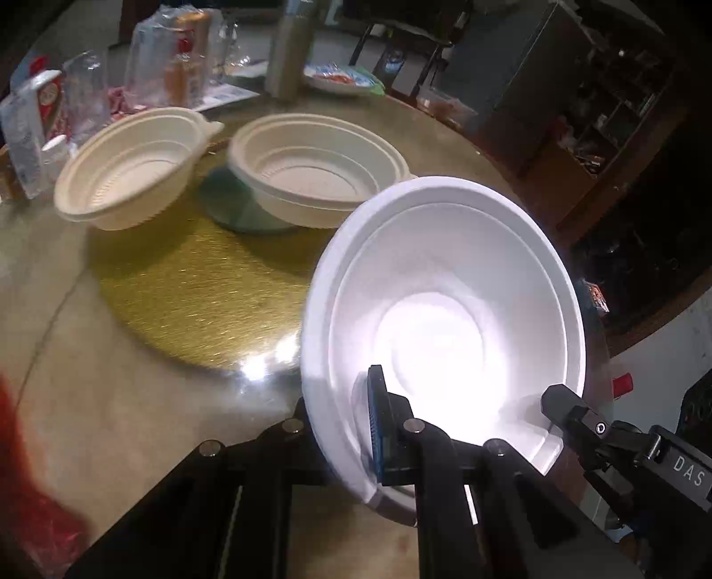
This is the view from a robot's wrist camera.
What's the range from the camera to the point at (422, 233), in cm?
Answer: Relative to the camera, the point at (422, 233) sits at a depth of 13.5 cm.
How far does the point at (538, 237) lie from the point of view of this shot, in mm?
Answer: In this image, the depth of the point at (538, 237) is roughly 125 mm.
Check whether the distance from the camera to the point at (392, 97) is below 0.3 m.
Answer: nope
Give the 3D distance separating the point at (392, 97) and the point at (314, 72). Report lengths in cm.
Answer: The distance separating the point at (392, 97) and the point at (314, 72) is roughly 24.8 cm.
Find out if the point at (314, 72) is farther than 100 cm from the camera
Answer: nope
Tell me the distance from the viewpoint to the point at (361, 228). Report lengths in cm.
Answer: The distance between the lens and the point at (361, 228) is 10.7 cm.
